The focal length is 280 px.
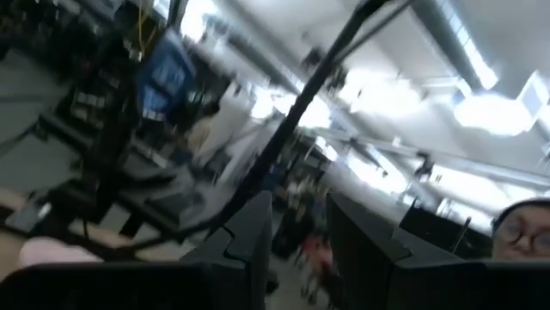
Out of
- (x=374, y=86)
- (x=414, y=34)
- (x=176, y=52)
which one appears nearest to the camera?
(x=176, y=52)

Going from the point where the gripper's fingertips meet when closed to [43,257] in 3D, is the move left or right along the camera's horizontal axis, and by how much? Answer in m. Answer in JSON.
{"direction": "left", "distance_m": 0.438}

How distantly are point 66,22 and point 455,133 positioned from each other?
18.840 ft

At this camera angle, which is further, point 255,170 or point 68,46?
point 68,46

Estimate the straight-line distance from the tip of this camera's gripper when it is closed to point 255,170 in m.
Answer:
0.713

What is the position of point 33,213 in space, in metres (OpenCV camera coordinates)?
(-0.601, 0.138, 0.677)

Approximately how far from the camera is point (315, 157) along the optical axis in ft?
15.157

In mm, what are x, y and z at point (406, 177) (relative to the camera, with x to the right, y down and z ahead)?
(1989, 309, 4282)

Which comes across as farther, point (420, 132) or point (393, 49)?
point (420, 132)

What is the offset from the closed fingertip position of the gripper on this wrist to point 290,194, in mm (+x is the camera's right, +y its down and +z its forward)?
(214, 577, 4464)

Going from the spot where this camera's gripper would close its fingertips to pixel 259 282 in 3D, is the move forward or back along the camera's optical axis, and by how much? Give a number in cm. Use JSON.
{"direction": "back", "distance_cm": 3.4}

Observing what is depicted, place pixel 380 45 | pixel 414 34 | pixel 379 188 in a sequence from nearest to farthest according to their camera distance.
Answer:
pixel 414 34, pixel 380 45, pixel 379 188

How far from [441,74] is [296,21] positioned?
1762 mm

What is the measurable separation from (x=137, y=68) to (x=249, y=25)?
3.381m

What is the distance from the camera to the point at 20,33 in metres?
4.209

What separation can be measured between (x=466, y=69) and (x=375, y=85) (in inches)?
49.19

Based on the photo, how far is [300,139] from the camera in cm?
463.4

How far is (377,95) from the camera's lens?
3304mm

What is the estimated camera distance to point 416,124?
3.336 m

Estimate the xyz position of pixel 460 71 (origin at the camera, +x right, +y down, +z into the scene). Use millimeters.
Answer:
(1326, -621, 1996)

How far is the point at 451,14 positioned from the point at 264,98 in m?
3.203

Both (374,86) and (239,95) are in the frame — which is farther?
(239,95)

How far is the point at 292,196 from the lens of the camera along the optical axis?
456.4cm

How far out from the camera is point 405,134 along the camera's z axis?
3678 millimetres

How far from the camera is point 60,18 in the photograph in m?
4.314

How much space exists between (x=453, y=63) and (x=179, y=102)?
1891mm

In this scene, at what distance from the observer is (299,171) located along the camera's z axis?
4614 mm
